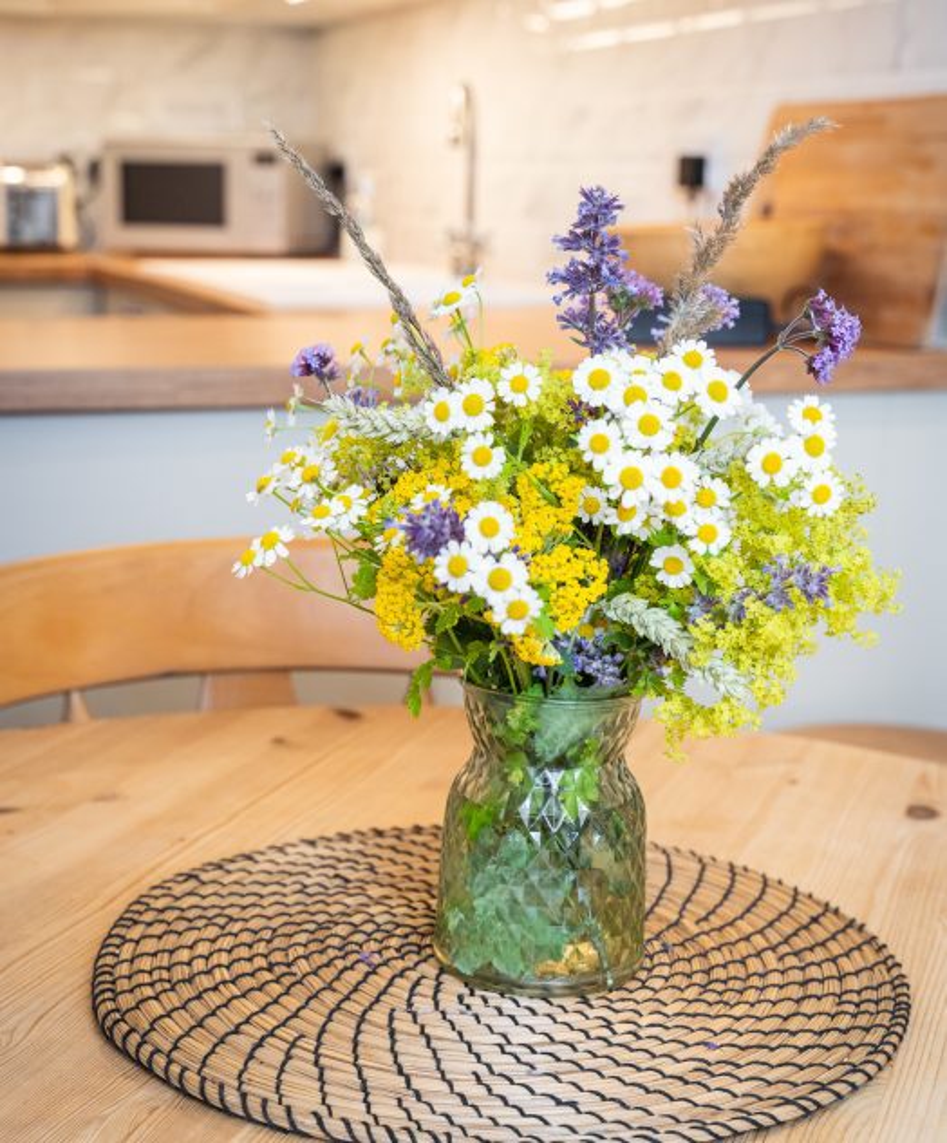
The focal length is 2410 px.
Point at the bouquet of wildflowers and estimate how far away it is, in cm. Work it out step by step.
Pixel: (588, 491)
Endpoints: (279, 458), (859, 528)
Size in pixels = √((859 − 279)² + (528 − 458)²) = 584 px
Actual size ≈ 26.4 cm
Distance = focal length × actual size / size in pixels = 2410 × 26.4 / 584 = 108.9 cm
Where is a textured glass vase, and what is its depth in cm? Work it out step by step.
Pixel: (543, 849)
Endpoints: (535, 993), (550, 700)
Size in pixels = √((550 − 535)² + (993 − 700)²) = 293 px
Actual size ≈ 13.9 cm
Distance = focal length × actual size / size in pixels = 2410 × 13.9 / 293 = 114.3 cm
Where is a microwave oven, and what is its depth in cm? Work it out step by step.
Pixel: (212, 199)
Endpoints: (100, 190), (337, 223)
Size in pixels = √((337 − 100)² + (223 − 190)²) = 239 px
Actual size ≈ 47.5 cm
Distance = focal length × actual size / size in pixels = 2410 × 47.5 / 239 = 479.0 cm
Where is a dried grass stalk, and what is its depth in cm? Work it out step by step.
Pixel: (371, 263)
Endpoints: (271, 125), (450, 382)
Size in pixels = √((450 − 271)² + (382 − 125)²) = 313 px
Actual size ≈ 14.3 cm
Distance = focal length × actual size / size in pixels = 2410 × 14.3 / 313 = 110.1 cm
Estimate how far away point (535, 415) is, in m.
1.102
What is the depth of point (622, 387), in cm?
106.9
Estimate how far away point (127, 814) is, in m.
1.401
